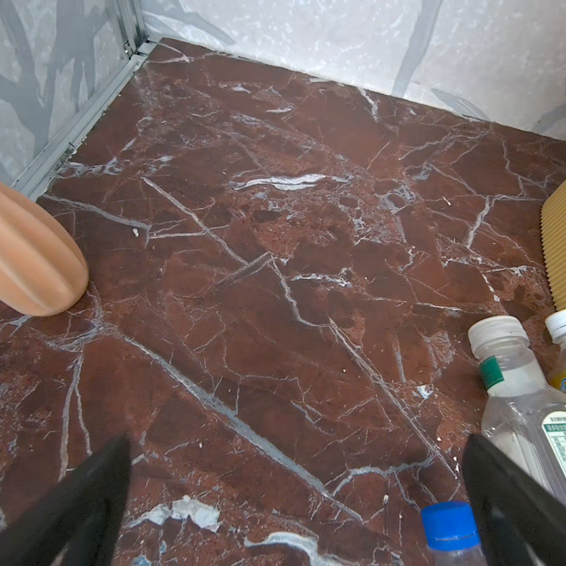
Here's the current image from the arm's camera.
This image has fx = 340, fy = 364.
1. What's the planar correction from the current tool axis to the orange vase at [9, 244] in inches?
6.5 inches to the left / 0.4 inches up
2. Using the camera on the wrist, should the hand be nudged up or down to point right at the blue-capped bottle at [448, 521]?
down
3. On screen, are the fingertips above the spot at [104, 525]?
yes
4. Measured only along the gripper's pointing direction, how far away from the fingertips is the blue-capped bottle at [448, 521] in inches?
1.9 inches
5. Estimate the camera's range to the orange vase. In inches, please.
7.7 inches
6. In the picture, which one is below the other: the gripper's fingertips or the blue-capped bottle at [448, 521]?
the blue-capped bottle at [448, 521]
